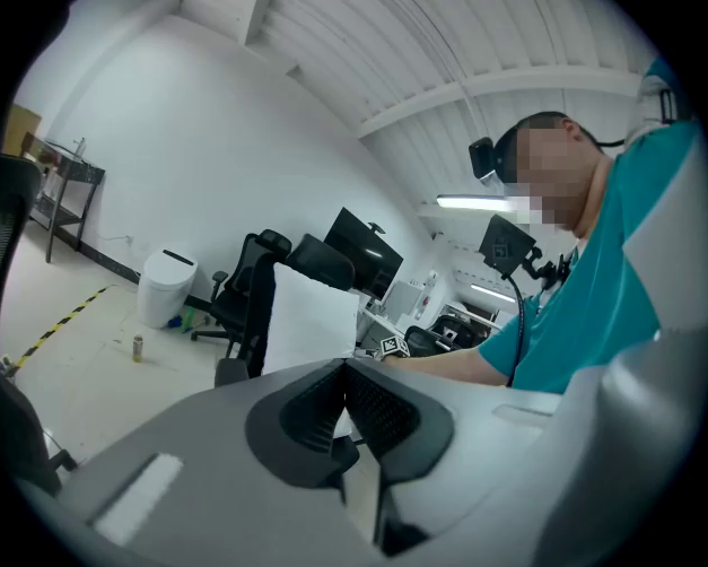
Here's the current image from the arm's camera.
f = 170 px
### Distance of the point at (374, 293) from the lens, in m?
2.3 metres

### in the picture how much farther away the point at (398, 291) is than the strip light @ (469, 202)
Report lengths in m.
1.3 metres

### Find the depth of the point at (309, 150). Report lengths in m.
1.5 metres

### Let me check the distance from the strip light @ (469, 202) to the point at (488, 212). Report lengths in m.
0.6 metres

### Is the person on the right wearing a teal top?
Yes, the person on the right is wearing a teal top.

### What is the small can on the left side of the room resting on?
The small can is resting on the floor.

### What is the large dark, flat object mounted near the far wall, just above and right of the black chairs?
It is a large flat screen, like a TV or monitor.

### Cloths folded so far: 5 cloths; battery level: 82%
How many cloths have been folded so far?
5 cloths

